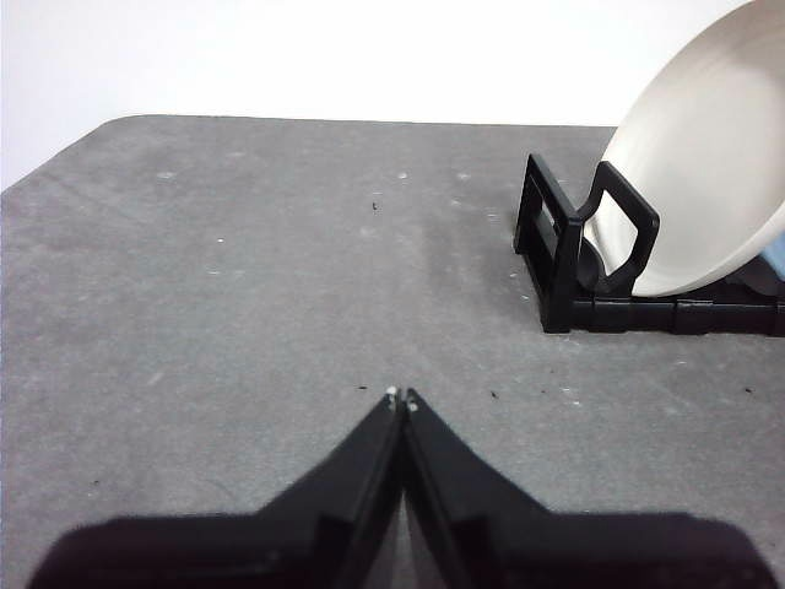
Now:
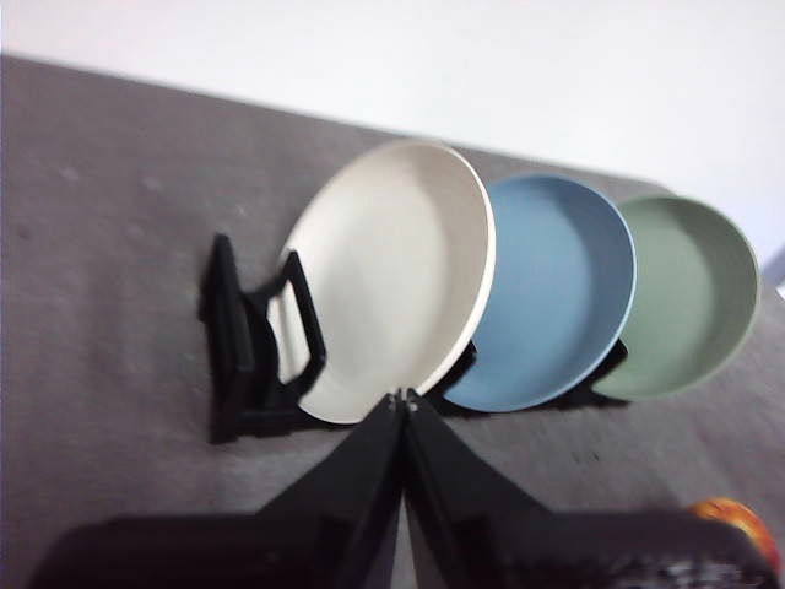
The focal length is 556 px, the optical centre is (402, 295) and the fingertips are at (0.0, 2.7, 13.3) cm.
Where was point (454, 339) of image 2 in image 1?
out of view
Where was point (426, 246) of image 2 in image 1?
[763, 107]
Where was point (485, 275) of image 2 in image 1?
out of view
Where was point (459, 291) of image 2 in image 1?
out of view
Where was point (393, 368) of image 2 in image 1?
[735, 235]
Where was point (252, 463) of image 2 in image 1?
[590, 348]
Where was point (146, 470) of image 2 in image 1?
[490, 342]
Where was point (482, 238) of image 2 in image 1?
out of view
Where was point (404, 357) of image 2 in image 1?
[749, 218]
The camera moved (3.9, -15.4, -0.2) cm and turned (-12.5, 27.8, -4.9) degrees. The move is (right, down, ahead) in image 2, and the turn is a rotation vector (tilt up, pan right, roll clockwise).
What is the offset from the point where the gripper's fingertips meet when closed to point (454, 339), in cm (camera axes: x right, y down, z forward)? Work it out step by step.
Match in image 1: out of view, so can't triangulate
Estimated depth ≈ 33.4 cm
Right of the camera = (x - centre x) * depth / focal length = (454 - 402) * 33.4 / 556 = 3.1 cm
Down from the camera = (y - centre y) * depth / focal length = (339 - 295) * 33.4 / 556 = 2.6 cm
From the fingertips = (right, down, depth) - fingertips = (3.1, 2.6, 33.4) - (0.0, 2.7, 13.3) = (3.1, -0.1, 20.1) cm
Would closing now pinch that exact spot? no
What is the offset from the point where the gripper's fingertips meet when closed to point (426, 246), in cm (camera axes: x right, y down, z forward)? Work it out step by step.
Match in image 1: (763, 107)
Lens distortion: small
With the camera's turn undone = (763, 107) rotated by (12.5, -27.8, 4.9) degrees = (485, 24)
Parallax in y = 24 - 246 = -222 px
Pixels from centre = 24 - 295 = -271 px
Depth = (focal length * move down - pixels from centre * move ahead) / parallax = (556 * (-15.4) - (-271) * (-0.2)) / (-222) = (-8562.4 - 54.2) / (-222) = -8616.6 / (-222) = 38.8 cm
Right of the camera = (x - centre x) * depth / focal length = (426 - 402) * 38.8 / 556 = 1.7 cm
Down from the camera = (y - centre y) * depth / focal length = (246 - 295) * 38.8 / 556 = -3.4 cm
From the fingertips = (right, down, depth) - fingertips = (1.7, -3.4, 38.8) - (0.0, 2.7, 13.3) = (1.7, -6.1, 25.5) cm
Would closing now pinch that exact spot? no
